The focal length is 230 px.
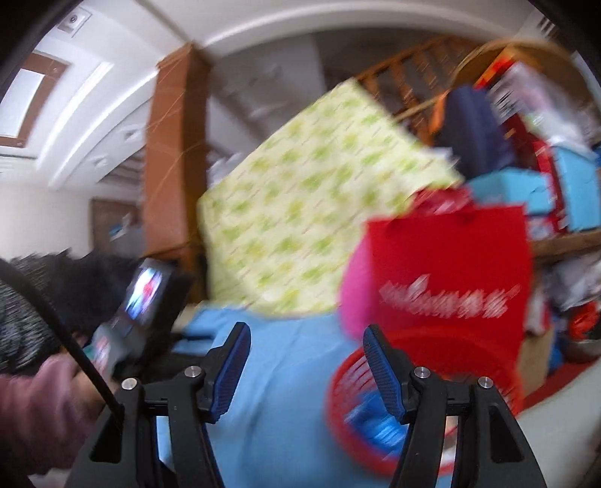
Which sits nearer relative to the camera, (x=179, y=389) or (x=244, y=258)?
(x=179, y=389)

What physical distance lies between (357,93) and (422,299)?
1.39 metres

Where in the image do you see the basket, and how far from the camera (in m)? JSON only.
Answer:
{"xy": [349, 375], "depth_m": 0.281}

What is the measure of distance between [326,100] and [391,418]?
64.03 inches

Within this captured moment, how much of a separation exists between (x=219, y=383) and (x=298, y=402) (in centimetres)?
38.6

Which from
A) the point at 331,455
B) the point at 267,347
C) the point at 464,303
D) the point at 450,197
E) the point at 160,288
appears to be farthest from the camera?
the point at 267,347

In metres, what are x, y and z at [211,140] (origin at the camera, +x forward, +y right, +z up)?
(3.244, -1.569, 2.091)

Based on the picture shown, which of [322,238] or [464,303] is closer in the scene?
[464,303]

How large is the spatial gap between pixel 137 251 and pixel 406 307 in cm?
454.7

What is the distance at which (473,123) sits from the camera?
1.569 ft

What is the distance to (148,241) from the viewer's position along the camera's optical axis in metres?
1.28

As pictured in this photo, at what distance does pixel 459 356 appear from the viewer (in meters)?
0.27

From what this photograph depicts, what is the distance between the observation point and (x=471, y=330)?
295 mm

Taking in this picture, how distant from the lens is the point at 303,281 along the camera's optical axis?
3.938 feet

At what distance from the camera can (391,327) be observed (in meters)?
0.45

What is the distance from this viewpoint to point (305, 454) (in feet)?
0.84

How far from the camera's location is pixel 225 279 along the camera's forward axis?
1.37 metres

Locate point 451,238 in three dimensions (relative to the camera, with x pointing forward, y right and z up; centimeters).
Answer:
(29.8, 22.3, 4.0)
